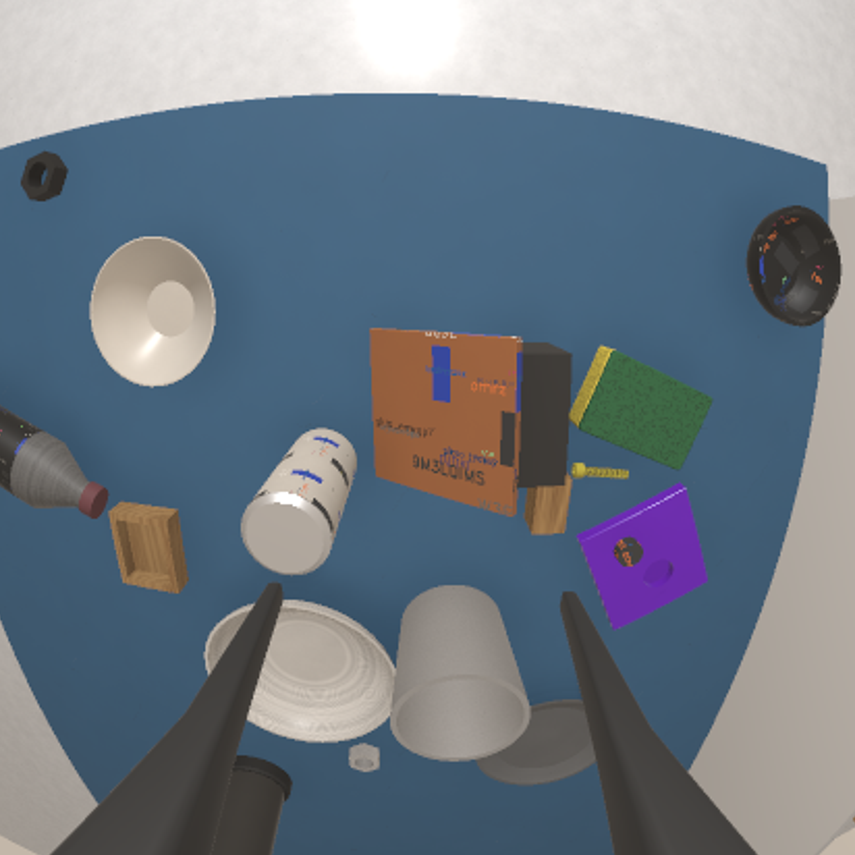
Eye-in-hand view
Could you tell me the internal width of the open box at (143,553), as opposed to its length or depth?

4.8 centimeters

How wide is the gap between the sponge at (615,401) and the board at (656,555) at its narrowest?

3.2 centimeters

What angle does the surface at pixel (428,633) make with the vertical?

3 degrees

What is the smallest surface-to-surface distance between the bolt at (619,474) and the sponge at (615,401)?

2.0 centimeters

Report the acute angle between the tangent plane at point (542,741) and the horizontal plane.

0 degrees

